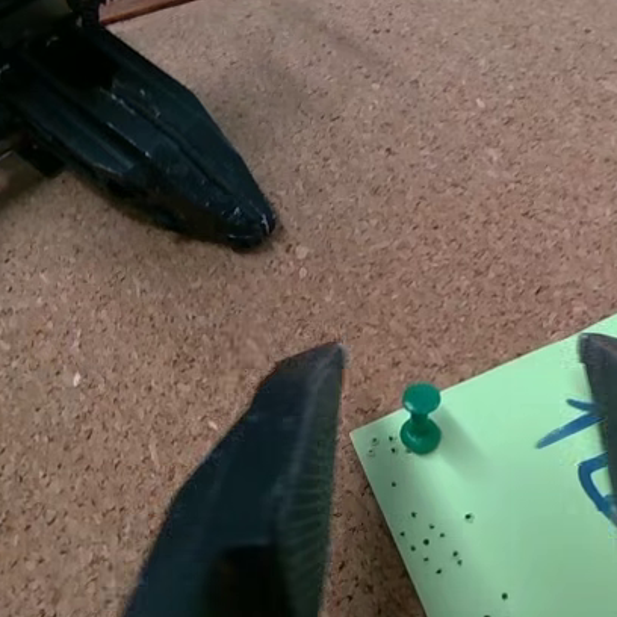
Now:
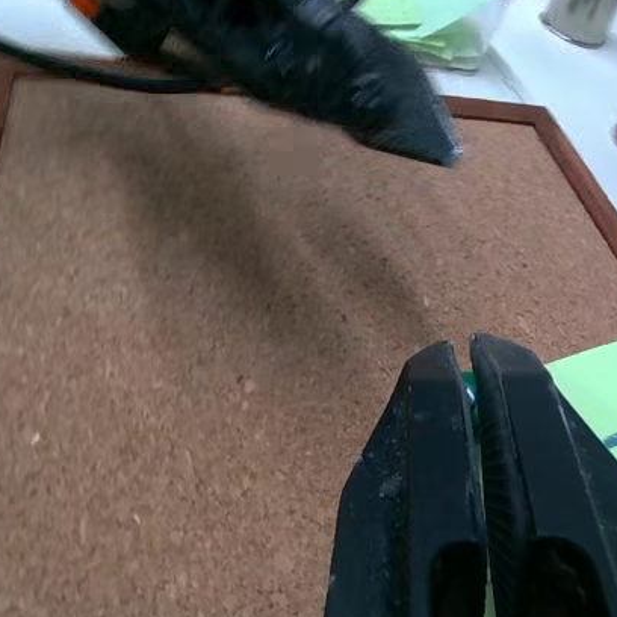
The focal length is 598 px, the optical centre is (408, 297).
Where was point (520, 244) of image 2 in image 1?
[573, 13]
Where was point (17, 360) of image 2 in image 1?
[40, 311]
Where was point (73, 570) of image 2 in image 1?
[155, 501]
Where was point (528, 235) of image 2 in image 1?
[579, 1]
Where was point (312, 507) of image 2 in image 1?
[419, 352]
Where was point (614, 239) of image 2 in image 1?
out of view
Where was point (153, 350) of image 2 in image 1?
[182, 253]
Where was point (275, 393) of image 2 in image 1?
[335, 249]
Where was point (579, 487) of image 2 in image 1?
on the gripper
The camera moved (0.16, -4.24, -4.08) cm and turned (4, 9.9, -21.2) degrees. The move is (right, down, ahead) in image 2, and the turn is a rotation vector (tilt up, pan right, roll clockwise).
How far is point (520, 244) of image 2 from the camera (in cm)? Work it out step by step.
In image 1: (573, 13)
Lens distortion: small
With the camera's turn undone = (573, 13) rotated by (-4, -9.9, 21.2) degrees = (542, 127)
Parallax in y = 127 - 244 = -117 px
Pixels from centre = 127 - 297 = -170 px
Depth = (focal length * move down - pixels from centre * move ahead) / parallax = (598 * (-4.24) - (-170) * (-4.08)) / (-117) = (-2535.52 - 693.6) / (-117) = -3229.12 / (-117) = 27.6 cm
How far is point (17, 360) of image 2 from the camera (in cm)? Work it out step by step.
In image 1: (40, 311)
Lens distortion: too large to triangulate
Depth by eye: about 16.8 cm
